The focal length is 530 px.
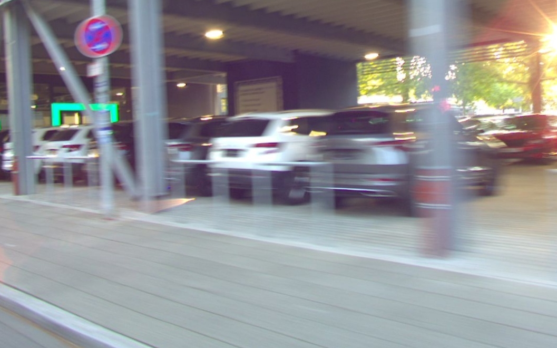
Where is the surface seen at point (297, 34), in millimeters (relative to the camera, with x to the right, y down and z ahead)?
(729, -4977, 18990)

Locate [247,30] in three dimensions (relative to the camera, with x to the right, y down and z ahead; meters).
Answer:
(-1.21, -5.53, 20.59)

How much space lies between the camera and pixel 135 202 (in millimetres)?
10385

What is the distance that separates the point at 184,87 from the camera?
1487 inches

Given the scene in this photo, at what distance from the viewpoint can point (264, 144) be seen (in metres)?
8.53

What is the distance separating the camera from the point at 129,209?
943cm

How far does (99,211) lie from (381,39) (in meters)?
17.5

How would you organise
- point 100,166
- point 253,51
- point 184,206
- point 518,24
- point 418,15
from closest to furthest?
point 418,15 < point 184,206 < point 100,166 < point 518,24 < point 253,51

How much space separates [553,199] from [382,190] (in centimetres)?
346

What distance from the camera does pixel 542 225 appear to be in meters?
6.41

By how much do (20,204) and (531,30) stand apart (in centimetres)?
2148

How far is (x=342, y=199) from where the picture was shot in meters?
8.34

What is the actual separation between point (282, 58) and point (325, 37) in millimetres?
5997

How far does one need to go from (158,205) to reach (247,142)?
180 cm

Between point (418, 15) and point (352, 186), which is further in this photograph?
point (352, 186)

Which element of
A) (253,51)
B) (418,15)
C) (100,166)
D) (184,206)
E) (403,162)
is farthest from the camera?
(253,51)

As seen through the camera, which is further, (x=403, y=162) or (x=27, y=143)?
(x=27, y=143)

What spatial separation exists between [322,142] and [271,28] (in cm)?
1146

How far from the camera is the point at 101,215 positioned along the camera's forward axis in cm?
861

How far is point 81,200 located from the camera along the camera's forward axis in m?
11.1

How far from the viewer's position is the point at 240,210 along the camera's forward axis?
8872 millimetres

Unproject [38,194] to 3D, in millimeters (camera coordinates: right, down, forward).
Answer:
(-5615, 455, 12558)

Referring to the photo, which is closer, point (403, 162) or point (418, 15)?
point (418, 15)
